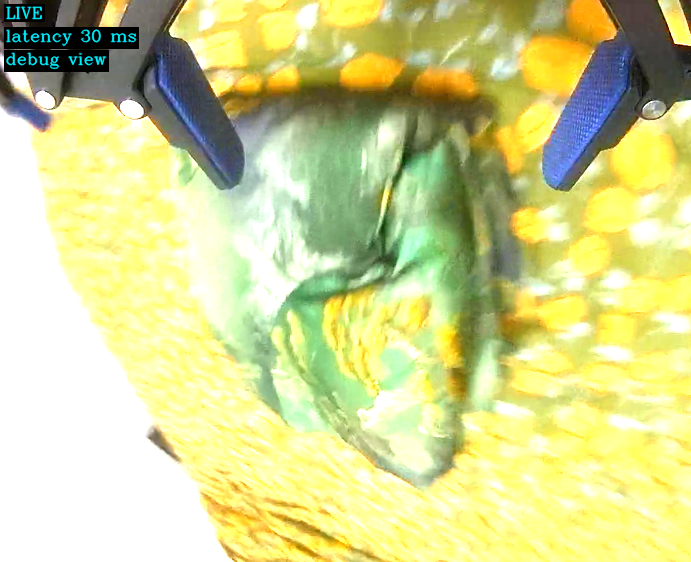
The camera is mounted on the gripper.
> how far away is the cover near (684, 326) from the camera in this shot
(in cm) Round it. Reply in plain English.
The cover near (684, 326) is at a depth of 20 cm.
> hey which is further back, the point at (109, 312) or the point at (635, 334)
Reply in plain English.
In terms of distance to the camera, between the point at (109, 312) and the point at (635, 334) the larger belongs to the point at (109, 312).
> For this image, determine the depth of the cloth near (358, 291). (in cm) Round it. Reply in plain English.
The estimated depth of the cloth near (358, 291) from the camera is 18 cm.
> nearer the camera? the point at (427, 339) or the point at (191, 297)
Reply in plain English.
Between the point at (427, 339) and the point at (191, 297), the one more in the foreground is the point at (427, 339).
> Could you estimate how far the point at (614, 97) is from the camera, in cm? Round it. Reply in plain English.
The estimated depth of the point at (614, 97) from the camera is 6 cm.
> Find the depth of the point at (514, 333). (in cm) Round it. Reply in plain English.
By my estimate, the point at (514, 333) is 29 cm from the camera.
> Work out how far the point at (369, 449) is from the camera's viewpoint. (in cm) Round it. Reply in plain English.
The camera depth at the point at (369, 449) is 22 cm.
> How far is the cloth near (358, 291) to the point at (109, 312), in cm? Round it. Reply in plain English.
The vector from the cloth near (358, 291) to the point at (109, 312) has a length of 81 cm.
